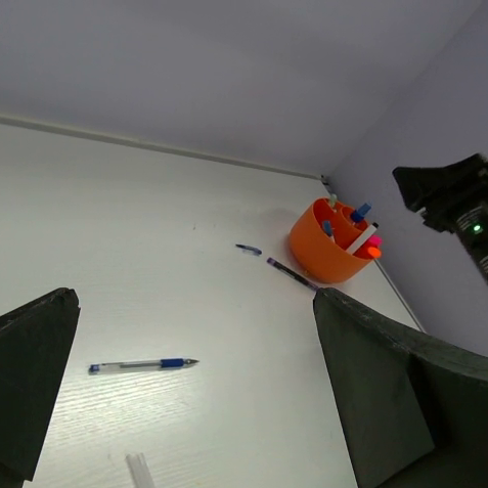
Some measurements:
Question: By how much should the gripper move forward to bring its tips level with the blue pen near x=168, y=362?
A) 67.0 cm
B) 37.7 cm
C) 11.9 cm
D) 21.2 cm
Answer: C

Question: Check: the blue pen near x=168, y=362 lies to the left of the end effector?
A) No
B) Yes
Answer: B

